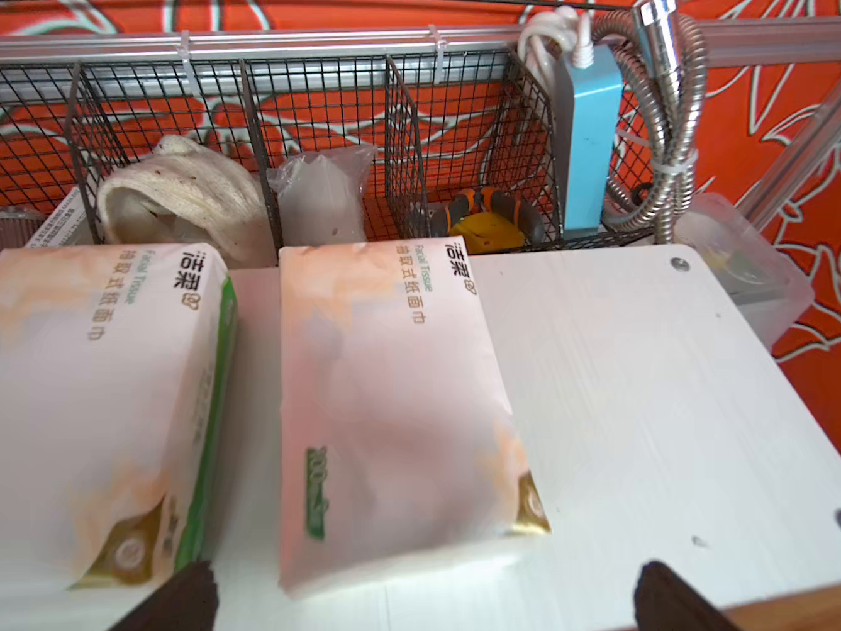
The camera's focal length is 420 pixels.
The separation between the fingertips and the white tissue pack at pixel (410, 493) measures 3.8 centimetres.
